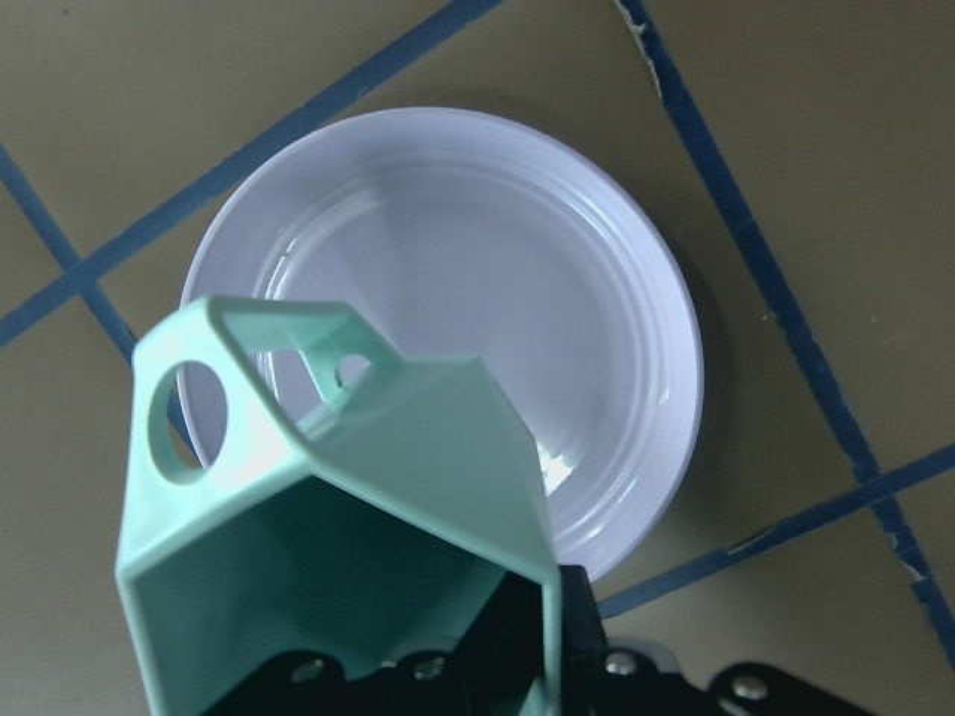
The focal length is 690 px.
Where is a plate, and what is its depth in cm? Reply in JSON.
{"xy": [628, 328], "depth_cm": 25.6}
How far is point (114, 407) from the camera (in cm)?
30.3
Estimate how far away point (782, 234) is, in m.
0.250
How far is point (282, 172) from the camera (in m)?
0.254
